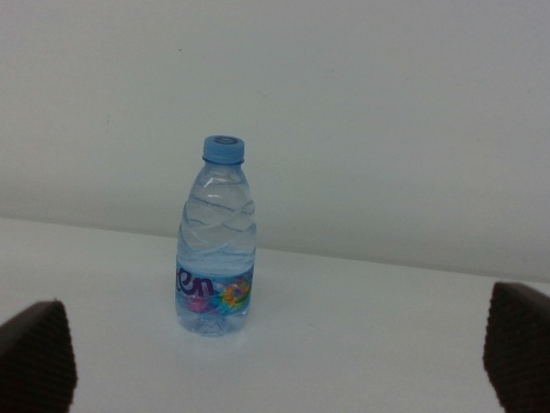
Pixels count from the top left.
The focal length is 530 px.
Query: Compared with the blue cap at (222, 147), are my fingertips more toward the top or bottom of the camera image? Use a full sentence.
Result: The fingertips are nearer the bottom of the camera image than the blue cap at (222, 147).
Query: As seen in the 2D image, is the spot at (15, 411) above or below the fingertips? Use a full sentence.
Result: The spot at (15, 411) appears below the fingertips in the 2D image.
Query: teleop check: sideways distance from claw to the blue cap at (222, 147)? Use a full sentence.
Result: The lateral move that lines the hand up with the blue cap at (222, 147) is 0.034 m left.
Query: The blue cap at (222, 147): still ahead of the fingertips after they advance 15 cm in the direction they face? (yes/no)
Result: yes
